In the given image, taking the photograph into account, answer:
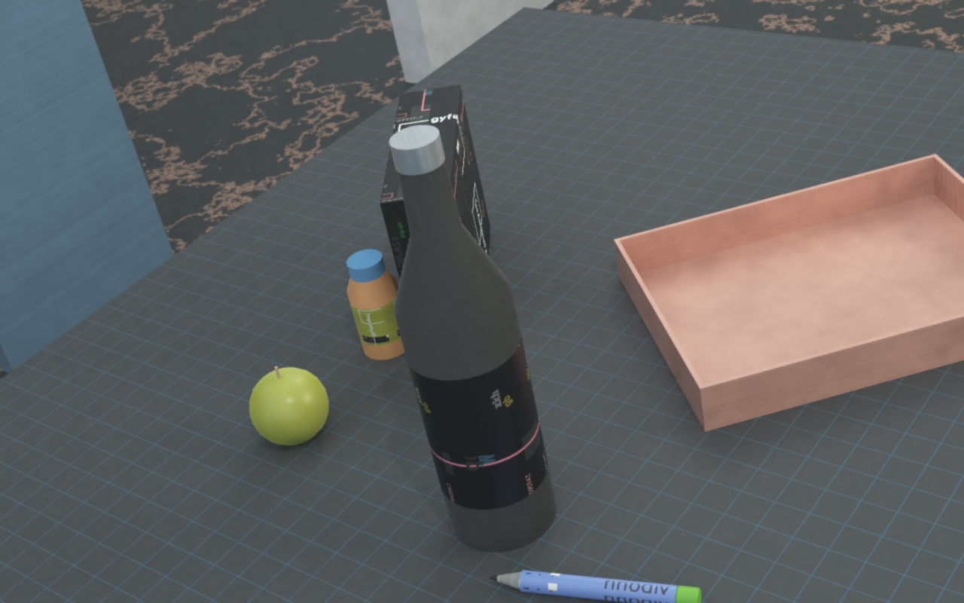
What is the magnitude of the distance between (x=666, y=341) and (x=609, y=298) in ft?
0.391

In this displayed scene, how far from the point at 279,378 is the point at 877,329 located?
465mm

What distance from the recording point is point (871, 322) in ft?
3.433

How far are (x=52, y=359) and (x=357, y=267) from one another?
0.334 meters

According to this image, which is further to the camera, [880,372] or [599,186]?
[599,186]

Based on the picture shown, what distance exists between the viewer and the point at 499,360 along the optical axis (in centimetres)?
83.7

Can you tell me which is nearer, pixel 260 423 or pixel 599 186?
pixel 260 423

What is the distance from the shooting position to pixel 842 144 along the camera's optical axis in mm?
1288

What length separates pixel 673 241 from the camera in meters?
1.154

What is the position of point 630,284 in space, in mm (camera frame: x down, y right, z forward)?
(-14, 125, 1123)

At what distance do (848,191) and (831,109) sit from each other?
21.3 centimetres

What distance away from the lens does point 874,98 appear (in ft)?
4.437

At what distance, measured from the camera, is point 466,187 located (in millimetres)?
1141

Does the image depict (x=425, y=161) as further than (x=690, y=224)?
No

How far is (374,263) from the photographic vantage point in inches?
43.00

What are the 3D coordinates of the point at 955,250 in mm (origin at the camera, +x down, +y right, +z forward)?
(-42, 390, 1105)

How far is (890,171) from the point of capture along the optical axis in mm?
1160
